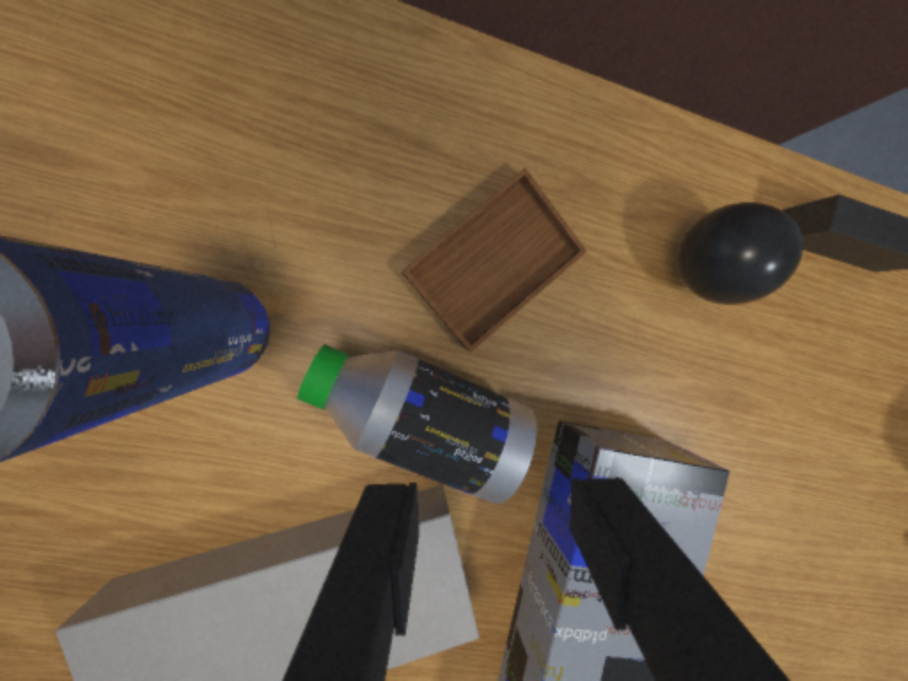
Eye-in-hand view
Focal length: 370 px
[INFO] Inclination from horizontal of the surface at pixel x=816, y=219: 90°
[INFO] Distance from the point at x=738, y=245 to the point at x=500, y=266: 120 mm
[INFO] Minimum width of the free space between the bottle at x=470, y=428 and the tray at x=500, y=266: 17 mm
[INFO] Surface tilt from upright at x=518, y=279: 90°
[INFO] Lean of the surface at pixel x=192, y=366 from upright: 0°
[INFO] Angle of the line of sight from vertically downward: 9°
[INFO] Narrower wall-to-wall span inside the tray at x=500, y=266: 54 mm
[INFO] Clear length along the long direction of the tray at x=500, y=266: 85 mm
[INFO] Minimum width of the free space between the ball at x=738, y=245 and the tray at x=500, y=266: 54 mm
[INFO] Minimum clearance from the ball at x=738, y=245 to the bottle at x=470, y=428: 118 mm
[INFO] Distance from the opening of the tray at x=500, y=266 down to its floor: 8 mm
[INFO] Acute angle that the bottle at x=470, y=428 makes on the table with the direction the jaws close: 27°
